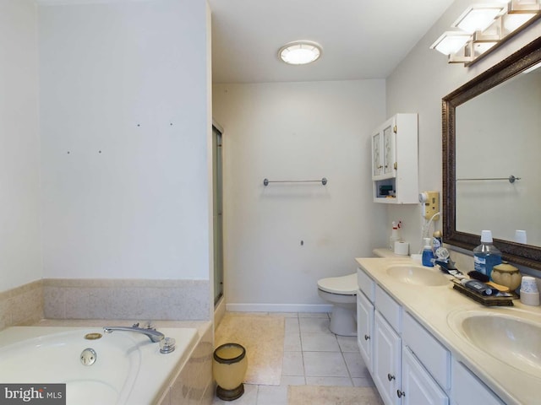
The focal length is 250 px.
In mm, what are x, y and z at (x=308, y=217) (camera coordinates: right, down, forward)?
(403, 155, 2637)

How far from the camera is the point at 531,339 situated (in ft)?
2.85

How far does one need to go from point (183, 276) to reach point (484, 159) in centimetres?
181

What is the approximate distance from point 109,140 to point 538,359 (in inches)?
88.2

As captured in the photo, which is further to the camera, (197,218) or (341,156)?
(341,156)

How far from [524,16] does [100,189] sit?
7.63 feet

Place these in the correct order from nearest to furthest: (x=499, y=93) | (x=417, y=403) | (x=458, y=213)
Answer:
1. (x=417, y=403)
2. (x=499, y=93)
3. (x=458, y=213)

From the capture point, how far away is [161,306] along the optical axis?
1.57 meters

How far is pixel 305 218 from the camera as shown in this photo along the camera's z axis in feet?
8.66

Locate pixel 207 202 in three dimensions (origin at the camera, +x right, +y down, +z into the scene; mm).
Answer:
(-391, 3, 1562)

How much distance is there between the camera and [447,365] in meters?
0.81

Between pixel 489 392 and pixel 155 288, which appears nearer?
pixel 489 392

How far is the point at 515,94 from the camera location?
3.73 feet

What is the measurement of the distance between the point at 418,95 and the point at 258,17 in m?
1.31

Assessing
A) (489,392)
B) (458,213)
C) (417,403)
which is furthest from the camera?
(458,213)

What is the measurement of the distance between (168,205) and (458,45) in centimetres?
189

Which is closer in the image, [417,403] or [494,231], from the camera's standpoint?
[417,403]

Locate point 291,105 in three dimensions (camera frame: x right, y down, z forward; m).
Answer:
(0.22, -1.01, 2.62)

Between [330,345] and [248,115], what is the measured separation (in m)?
2.30

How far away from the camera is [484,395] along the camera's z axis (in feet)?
2.17

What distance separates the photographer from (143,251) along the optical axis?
1583mm

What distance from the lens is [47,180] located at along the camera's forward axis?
1590 millimetres

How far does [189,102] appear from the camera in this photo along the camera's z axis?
5.08 feet
